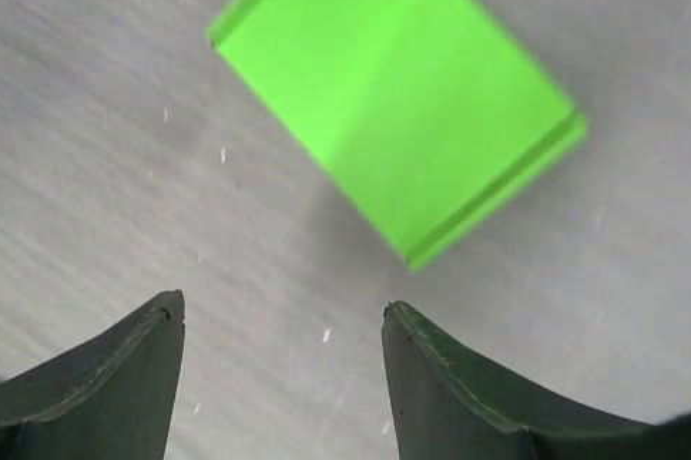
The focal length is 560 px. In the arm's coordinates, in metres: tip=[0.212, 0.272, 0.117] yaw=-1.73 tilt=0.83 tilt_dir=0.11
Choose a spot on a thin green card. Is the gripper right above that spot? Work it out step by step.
Thin green card: pixel (429, 116)
Spot straight below the gripper: (348, 266)
Gap right in the picture ≈ 0.035 m
Gap up in the picture ≈ 0.060 m
Picture right, in the arm's axes = (cos(yaw), sin(yaw)) = (cos(-1.73), sin(-1.73)) = (-0.159, -0.987)
Picture up, in the arm's axes = (-sin(yaw), cos(yaw)) = (0.987, -0.159)
Move = gap right × picture right + gap up × picture up = 0.035 × (-0.159, -0.987) + 0.060 × (0.987, -0.159) = (0.054, -0.044) m
New position = tip + move = (0.212, 0.272) + (0.054, -0.044) = (0.266, 0.228) m
Length of the move = √(0.054² + (-0.044)²) = 0.070 m
Lined up (within 0.02 m)? 0.070 ≥ 0.02, so no
